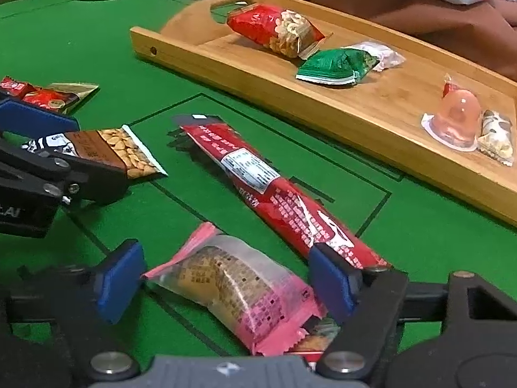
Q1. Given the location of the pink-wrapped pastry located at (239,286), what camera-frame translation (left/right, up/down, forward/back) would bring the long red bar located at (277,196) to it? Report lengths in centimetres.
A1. left by 2.0; down by 2.6; back by 5.9

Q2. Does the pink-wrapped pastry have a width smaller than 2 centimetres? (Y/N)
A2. N.

